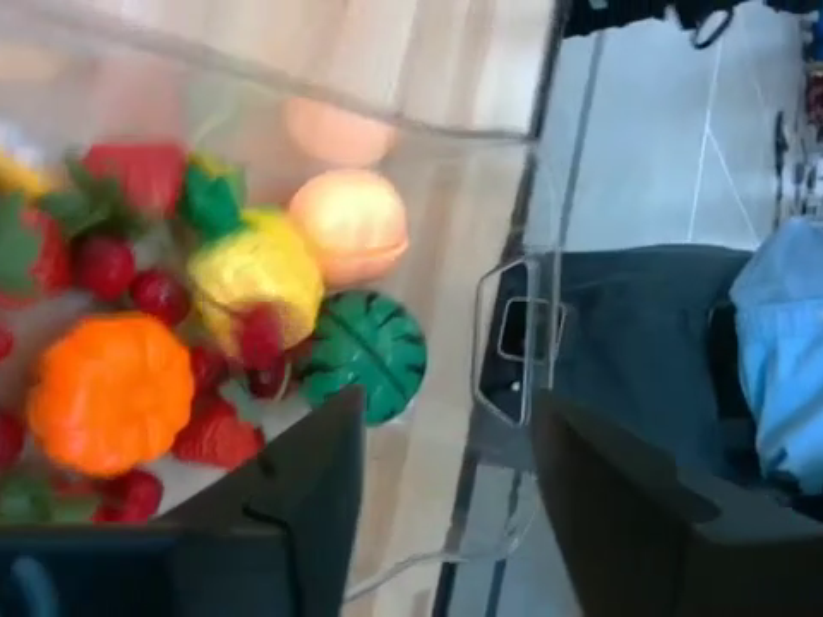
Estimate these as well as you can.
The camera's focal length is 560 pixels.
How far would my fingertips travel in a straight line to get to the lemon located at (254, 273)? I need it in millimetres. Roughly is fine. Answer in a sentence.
It measures 114 millimetres.
